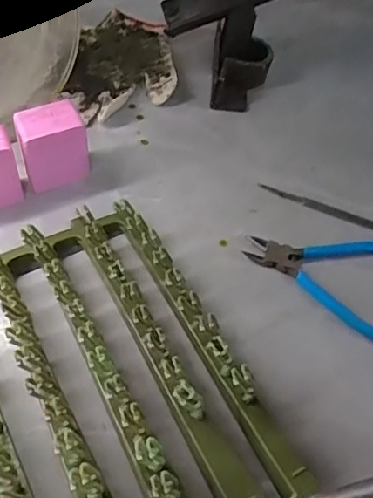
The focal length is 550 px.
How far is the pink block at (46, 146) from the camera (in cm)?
49.4
